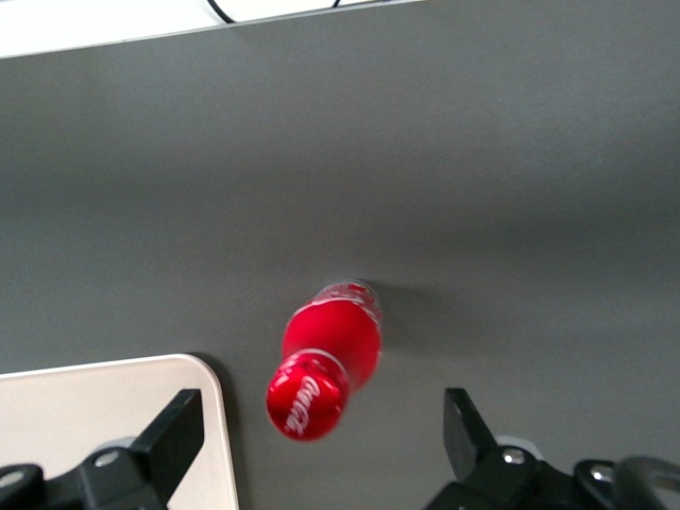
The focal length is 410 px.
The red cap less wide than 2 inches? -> yes
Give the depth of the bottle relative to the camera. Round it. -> 7 inches
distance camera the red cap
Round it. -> 5 inches
